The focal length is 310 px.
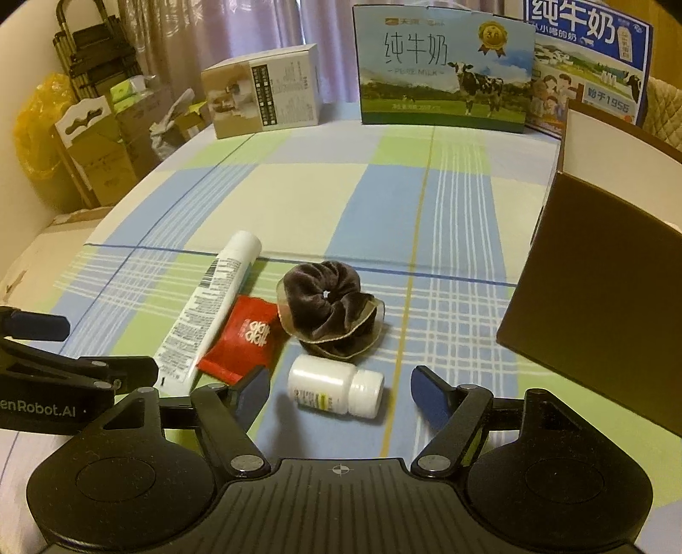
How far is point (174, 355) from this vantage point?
19.5 cm

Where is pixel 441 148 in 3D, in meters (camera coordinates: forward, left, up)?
(0.379, -0.136, 0.196)

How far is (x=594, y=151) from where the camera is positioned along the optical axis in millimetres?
232

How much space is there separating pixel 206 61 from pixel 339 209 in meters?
1.524

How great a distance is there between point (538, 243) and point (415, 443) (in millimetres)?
117

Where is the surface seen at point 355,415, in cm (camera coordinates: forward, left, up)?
(15.5, -0.8, -6.1)

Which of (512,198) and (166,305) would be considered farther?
(512,198)

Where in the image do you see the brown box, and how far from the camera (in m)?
[605,290], 0.112 m

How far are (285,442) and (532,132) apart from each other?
1.898ft

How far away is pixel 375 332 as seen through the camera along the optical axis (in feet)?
0.621

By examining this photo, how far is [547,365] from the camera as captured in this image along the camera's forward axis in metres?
0.168

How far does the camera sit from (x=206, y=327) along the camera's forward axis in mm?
205

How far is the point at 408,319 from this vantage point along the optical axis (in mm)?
208

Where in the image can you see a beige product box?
[262, 102]

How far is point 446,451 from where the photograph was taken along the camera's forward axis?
0.204ft

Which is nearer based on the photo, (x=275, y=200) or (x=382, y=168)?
(x=275, y=200)

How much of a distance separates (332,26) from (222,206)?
1.253 meters

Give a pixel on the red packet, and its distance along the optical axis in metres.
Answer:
[243,341], 0.183 metres

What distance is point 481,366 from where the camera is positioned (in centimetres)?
17.8

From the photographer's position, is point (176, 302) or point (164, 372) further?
point (176, 302)
